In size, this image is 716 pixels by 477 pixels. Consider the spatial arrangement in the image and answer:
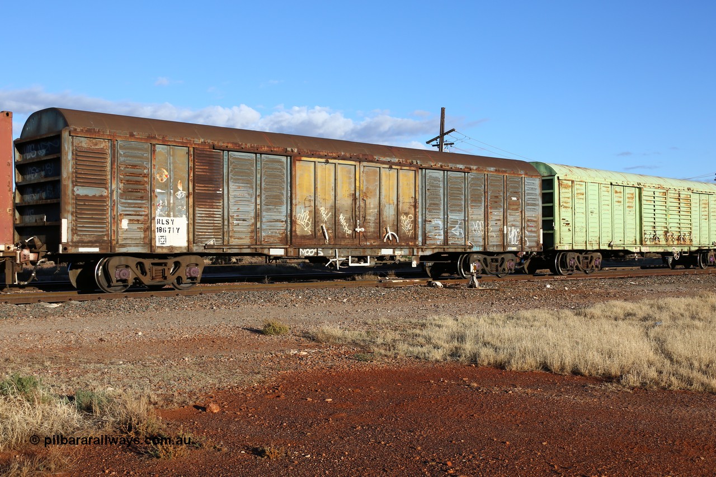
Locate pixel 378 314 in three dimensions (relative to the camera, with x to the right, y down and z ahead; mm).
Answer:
(407, 1477, 11734)

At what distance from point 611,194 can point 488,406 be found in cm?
1915

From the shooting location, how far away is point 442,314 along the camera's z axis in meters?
11.7

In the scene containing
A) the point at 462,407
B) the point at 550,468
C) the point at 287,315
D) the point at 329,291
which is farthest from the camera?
the point at 329,291

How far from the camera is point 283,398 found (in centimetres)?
568

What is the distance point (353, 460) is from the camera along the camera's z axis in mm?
4070

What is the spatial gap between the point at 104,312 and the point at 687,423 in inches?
381

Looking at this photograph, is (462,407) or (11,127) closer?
(462,407)

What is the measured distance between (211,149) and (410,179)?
5.86m

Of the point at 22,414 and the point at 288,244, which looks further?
the point at 288,244

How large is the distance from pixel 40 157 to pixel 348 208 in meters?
7.31

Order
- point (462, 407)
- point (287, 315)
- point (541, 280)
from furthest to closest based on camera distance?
point (541, 280) → point (287, 315) → point (462, 407)

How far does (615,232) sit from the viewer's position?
22.5 m

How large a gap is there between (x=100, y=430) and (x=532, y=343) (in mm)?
5619

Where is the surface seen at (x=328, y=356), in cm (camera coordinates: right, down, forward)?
(-39, 153, 784)

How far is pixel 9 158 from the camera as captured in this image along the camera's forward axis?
12781 mm

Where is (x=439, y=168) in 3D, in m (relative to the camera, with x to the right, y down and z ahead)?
(2.41, -2.05, 17.75)

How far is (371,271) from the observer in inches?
904

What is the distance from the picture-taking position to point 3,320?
10211mm

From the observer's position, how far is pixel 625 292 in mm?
15977

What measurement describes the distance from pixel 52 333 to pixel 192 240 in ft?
16.0

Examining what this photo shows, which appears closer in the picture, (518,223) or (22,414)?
(22,414)

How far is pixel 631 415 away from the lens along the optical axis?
5.21 metres
